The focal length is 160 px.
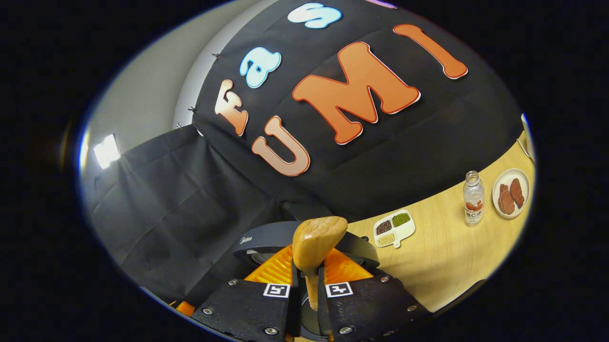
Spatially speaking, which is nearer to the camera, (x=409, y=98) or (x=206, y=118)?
(x=409, y=98)

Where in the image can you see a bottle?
(473, 197)

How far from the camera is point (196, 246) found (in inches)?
22.67

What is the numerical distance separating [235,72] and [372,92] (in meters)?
0.657

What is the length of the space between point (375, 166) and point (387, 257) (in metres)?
0.381

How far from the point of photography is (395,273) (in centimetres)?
29.0

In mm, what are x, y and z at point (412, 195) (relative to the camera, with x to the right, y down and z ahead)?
(449, 102, 528)

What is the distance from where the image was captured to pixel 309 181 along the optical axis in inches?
30.20

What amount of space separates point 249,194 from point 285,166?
0.473 meters

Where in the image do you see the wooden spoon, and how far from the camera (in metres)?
[316, 247], 0.087 metres

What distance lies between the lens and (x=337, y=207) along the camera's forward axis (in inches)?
31.48

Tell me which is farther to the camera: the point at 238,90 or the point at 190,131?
the point at 190,131

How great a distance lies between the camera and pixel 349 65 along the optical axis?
35.2cm

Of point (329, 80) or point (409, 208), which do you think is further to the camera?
point (409, 208)

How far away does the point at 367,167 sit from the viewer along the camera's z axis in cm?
56.4

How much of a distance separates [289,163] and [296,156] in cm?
7.4

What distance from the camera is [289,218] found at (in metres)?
1.063

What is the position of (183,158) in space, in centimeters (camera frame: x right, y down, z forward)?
(-91.8, -13.1, 86.1)

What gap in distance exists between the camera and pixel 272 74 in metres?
0.480
